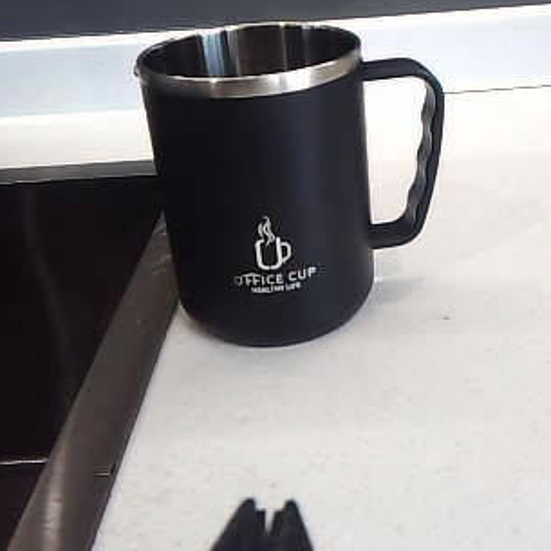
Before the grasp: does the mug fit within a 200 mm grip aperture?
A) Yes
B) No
A
